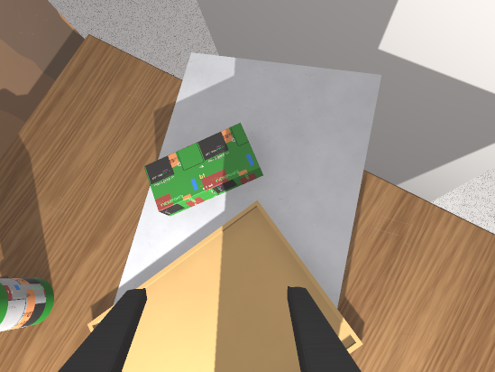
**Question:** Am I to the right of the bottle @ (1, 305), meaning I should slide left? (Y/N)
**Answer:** Y.

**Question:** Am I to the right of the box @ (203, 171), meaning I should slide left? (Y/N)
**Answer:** Y.

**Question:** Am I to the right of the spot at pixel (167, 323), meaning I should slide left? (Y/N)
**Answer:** Y.

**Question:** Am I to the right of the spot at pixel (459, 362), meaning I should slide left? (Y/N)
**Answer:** N.

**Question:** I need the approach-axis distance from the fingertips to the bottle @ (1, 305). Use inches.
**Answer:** The bottle @ (1, 305): 7.6in.

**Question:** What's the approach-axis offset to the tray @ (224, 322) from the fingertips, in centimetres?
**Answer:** The tray @ (224, 322) is 20.3cm ahead.

